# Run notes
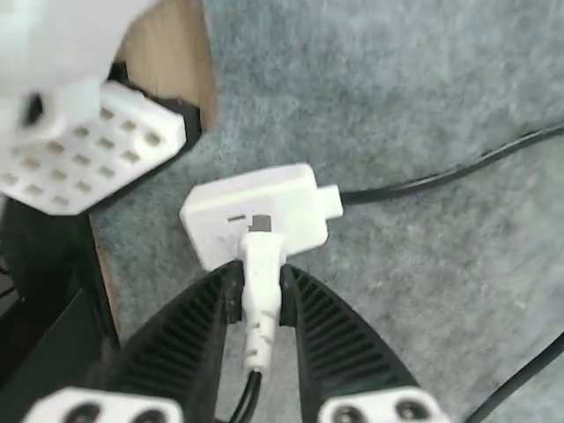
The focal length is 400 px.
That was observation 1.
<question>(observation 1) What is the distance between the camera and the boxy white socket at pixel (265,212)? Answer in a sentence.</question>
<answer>The depth at the boxy white socket at pixel (265,212) is 137 mm.</answer>
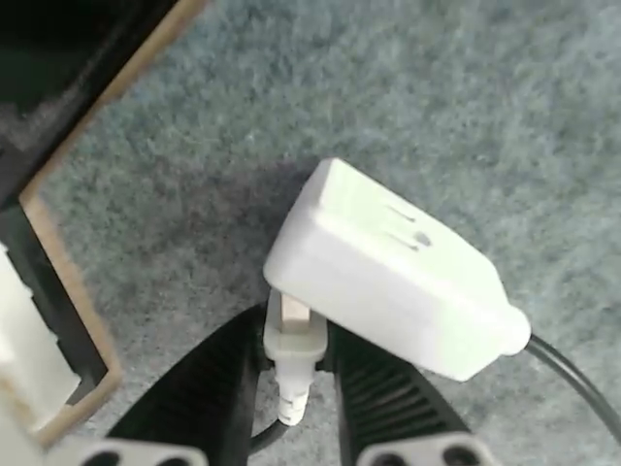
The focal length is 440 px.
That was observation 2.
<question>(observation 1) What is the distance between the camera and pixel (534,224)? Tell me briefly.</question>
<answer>The distance from the camera to pixel (534,224) is 160 mm.</answer>
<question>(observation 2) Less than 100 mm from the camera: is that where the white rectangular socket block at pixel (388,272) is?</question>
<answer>Yes.</answer>
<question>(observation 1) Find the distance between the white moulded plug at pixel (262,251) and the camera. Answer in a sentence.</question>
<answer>The z-distance from the camera to the white moulded plug at pixel (262,251) is 126 mm.</answer>
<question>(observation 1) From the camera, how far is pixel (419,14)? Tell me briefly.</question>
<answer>Looking through the camera, pixel (419,14) is about 128 mm away.</answer>
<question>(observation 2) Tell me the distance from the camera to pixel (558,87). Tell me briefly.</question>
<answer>Pixel (558,87) lies at roughly 88 mm from the camera.</answer>
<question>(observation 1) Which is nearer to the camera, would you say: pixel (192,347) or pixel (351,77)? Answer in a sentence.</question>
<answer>In the comparison between pixel (192,347) and pixel (351,77), the closer to the camera is pixel (192,347).</answer>
